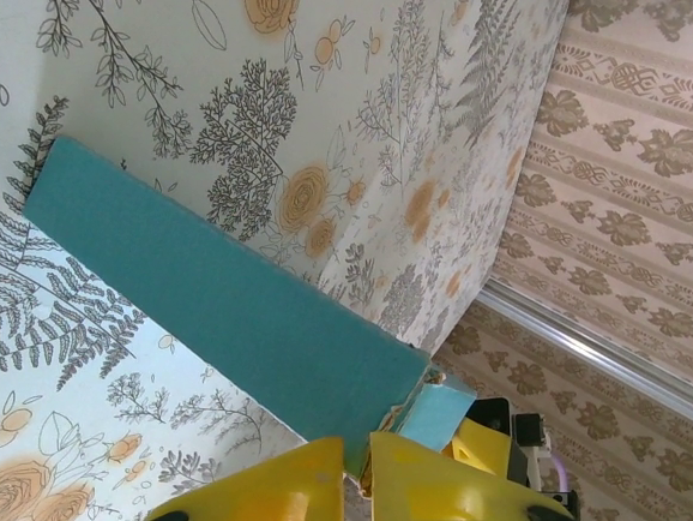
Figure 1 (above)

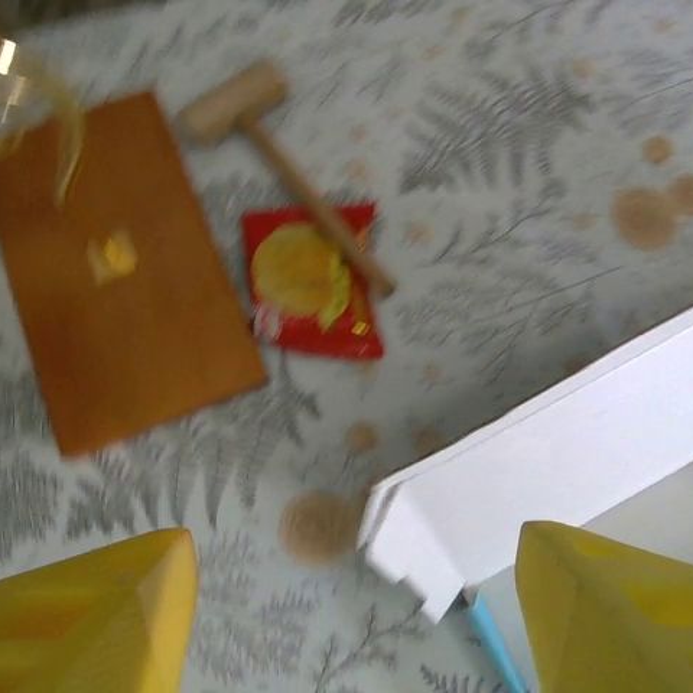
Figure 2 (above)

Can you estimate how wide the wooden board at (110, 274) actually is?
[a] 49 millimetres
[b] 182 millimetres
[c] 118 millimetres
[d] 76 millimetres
c
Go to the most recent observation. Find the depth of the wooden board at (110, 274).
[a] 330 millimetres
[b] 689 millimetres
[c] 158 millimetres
a
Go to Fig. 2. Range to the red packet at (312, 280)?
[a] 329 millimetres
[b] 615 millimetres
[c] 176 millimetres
a
